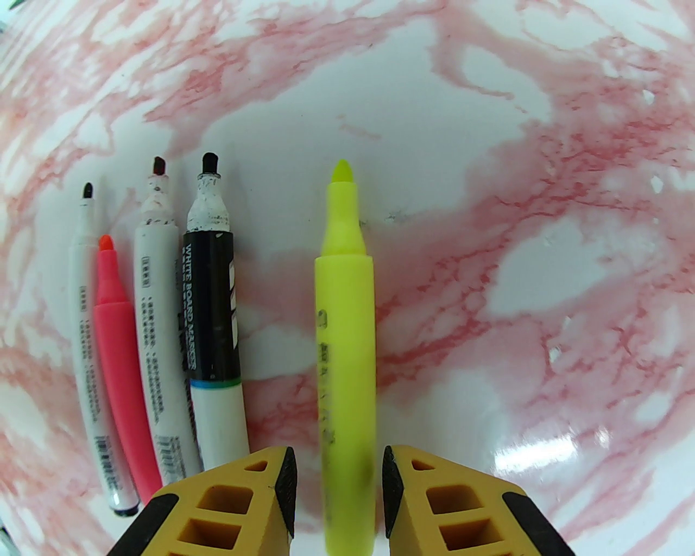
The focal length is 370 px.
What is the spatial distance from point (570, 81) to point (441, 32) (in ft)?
0.15

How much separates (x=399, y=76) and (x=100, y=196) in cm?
12.3

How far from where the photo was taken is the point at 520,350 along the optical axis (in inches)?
3.61

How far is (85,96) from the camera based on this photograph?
13.3 cm

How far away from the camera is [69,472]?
0.13 m

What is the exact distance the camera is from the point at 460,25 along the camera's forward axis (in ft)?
0.32

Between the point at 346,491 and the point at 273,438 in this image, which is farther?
the point at 273,438

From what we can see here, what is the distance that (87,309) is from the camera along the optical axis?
0.11 metres

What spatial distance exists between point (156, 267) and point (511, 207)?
105 millimetres

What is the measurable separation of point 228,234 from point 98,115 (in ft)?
0.35

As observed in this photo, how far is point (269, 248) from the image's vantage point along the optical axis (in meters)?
0.11

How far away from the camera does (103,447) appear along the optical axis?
0.11 m

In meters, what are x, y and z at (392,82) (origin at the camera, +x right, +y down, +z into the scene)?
(0.017, -0.061, 0.101)

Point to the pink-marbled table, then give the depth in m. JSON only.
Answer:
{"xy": [489, 136], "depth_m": 0.095}

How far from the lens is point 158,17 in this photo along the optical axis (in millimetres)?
125

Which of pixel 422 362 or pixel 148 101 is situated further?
pixel 148 101

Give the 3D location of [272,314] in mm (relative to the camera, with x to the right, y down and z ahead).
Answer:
(-19, 10, 107)

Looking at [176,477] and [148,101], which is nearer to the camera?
[176,477]
